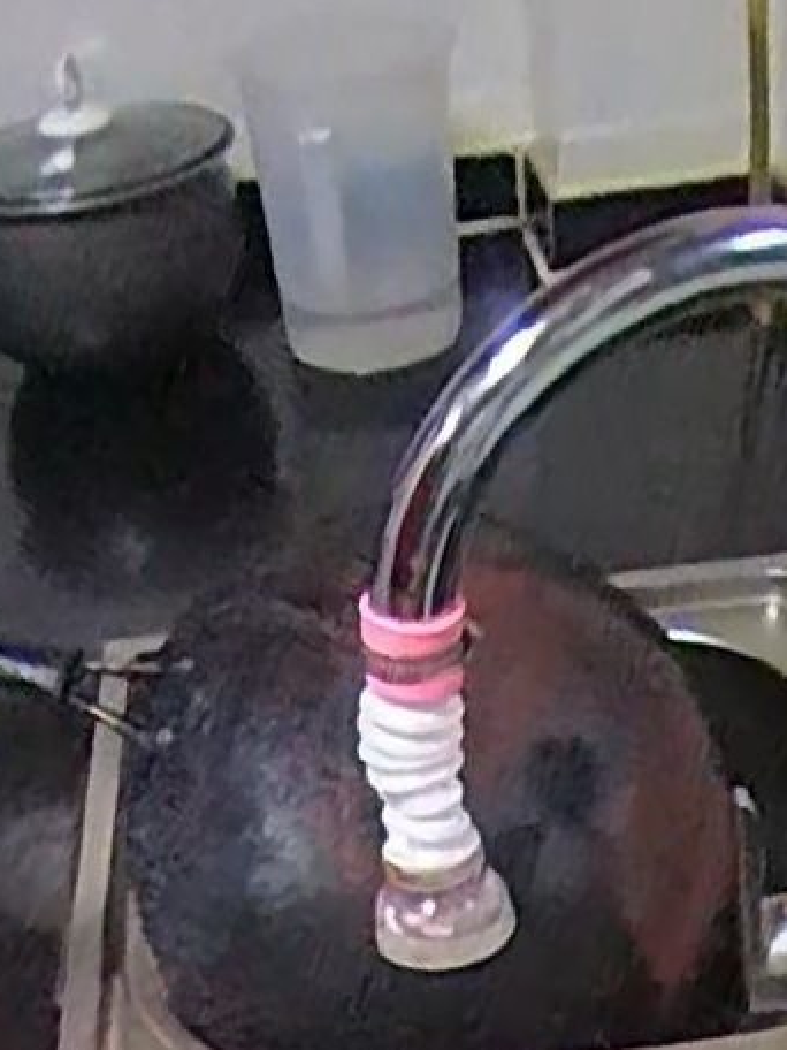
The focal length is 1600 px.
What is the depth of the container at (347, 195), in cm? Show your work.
Endpoints: (343, 15), (358, 375)
Real span: about 26.1 cm
Apparent span = sqrt((358 - 343)^2 + (375 - 15)^2) = 360 px
Depth = focal length * real span / apparent span = 1600 * 26.1 / 360 = 116.0 cm
